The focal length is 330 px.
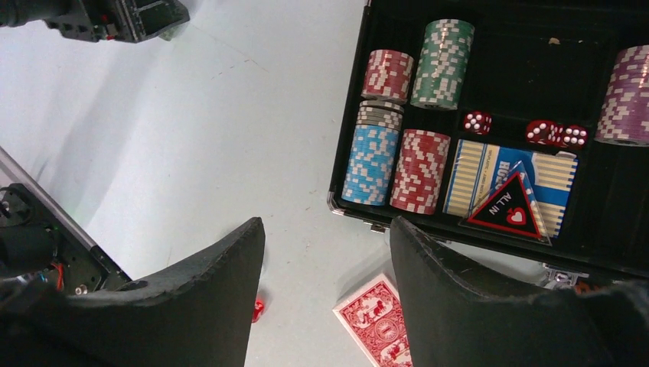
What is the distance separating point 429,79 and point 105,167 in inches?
15.96

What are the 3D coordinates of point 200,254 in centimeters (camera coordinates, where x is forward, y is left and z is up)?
(9.9, 3.8, -2.1)

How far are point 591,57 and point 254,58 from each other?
314 millimetres

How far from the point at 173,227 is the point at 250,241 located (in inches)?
12.47

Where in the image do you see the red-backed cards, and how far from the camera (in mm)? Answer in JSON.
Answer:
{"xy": [379, 329], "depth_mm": 314}

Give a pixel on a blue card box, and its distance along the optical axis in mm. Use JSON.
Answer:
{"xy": [489, 177], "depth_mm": 274}

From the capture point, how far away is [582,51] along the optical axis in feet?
0.890

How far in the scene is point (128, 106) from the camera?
409 millimetres

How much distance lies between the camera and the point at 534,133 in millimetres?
267

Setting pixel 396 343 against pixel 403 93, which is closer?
pixel 403 93

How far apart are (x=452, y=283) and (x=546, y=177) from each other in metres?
0.239

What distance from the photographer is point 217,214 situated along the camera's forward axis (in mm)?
378

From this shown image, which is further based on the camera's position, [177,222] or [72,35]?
[177,222]

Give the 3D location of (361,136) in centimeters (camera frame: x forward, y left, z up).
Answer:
(28.6, -3.0, 4.1)

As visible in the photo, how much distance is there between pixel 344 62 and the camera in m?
0.334

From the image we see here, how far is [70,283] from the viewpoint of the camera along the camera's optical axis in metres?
0.430

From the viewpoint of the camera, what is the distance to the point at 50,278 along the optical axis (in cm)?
43.9

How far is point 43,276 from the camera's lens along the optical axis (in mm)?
449

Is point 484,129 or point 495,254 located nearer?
point 484,129
